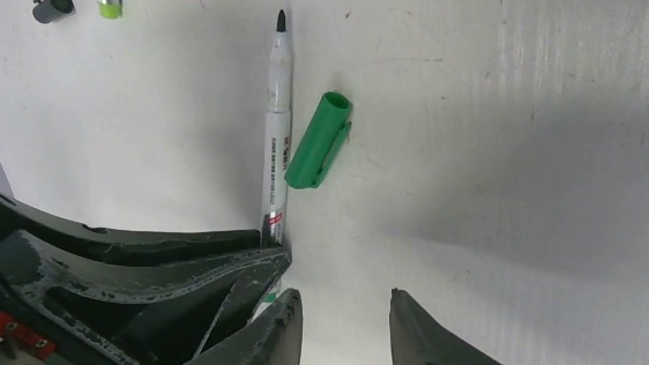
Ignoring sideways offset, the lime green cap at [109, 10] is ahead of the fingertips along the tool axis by 0.163 metres.
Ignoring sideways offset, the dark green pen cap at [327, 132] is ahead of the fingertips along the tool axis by 0.054 metres.
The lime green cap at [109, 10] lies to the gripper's left.
